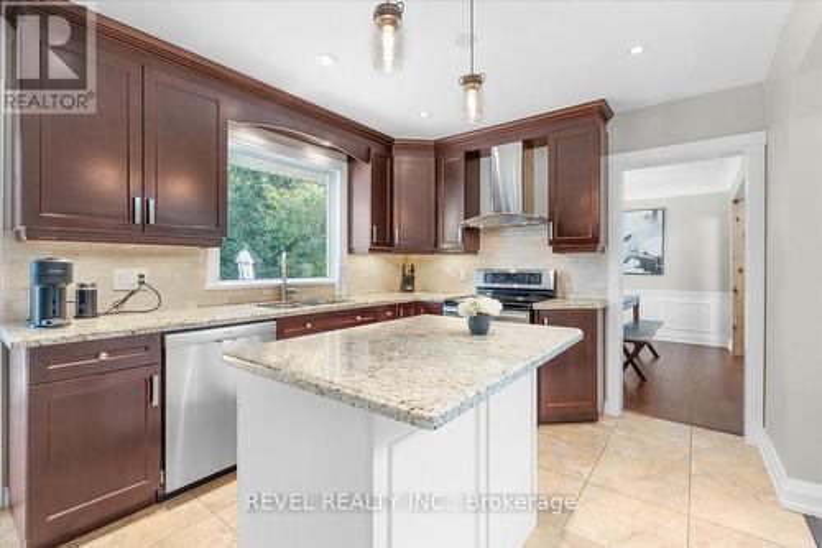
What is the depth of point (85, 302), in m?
2.178
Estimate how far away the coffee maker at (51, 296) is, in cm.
190.0
